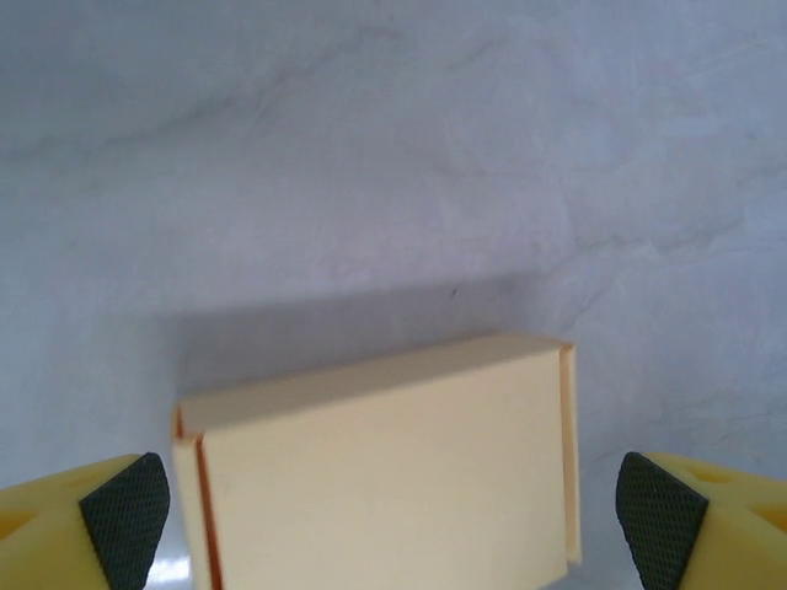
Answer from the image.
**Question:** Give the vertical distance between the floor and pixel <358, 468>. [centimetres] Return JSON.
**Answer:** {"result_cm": 4.1}

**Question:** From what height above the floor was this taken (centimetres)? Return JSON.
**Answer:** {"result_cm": 18.6}

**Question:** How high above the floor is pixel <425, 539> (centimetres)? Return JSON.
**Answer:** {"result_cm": 4.2}

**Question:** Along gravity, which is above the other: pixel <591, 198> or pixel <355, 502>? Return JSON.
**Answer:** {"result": "pixel <355, 502>"}

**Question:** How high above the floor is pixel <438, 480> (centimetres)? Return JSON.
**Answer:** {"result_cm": 4.2}

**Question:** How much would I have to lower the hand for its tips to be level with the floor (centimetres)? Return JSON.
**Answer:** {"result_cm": 10.6}

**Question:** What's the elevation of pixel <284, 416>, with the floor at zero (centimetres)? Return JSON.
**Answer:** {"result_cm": 4.1}

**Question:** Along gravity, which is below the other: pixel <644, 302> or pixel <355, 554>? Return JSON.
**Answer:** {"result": "pixel <644, 302>"}

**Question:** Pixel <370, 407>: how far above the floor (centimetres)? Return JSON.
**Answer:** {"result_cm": 4.1}

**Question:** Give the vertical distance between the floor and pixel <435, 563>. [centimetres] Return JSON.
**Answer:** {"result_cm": 4.2}

